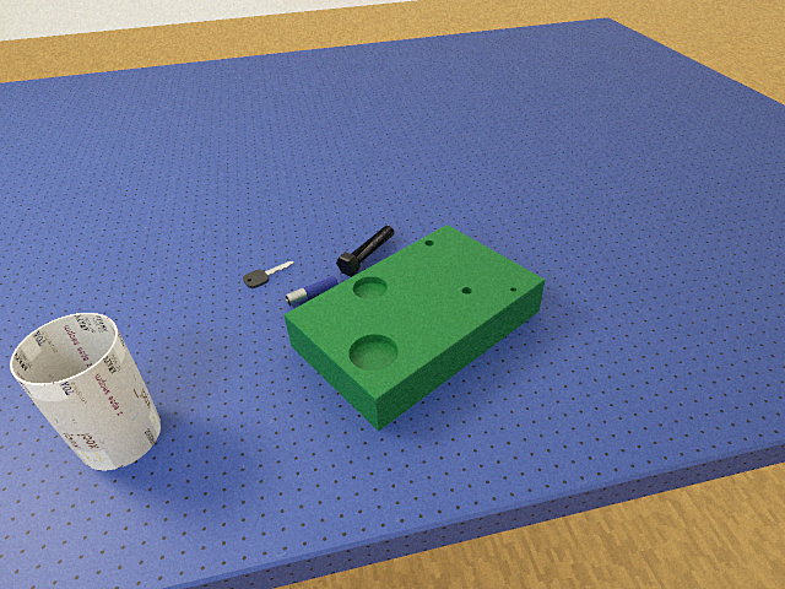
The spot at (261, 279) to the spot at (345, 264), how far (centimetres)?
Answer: 7.4
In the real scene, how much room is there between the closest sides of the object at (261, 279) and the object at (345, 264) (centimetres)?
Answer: 4.2
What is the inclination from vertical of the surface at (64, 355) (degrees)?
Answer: 1
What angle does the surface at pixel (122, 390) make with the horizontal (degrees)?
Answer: 89
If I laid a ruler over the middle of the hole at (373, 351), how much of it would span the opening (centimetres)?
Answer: 3.3
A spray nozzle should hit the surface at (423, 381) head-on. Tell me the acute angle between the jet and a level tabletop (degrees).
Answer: 0
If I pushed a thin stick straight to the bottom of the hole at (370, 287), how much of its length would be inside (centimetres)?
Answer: 0.7
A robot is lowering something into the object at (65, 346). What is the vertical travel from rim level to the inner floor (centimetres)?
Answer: 8.0
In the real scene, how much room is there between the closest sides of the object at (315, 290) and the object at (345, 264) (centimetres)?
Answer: 1.3
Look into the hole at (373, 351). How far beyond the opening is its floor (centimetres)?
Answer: 0.8
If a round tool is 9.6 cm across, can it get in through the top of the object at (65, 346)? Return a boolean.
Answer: False
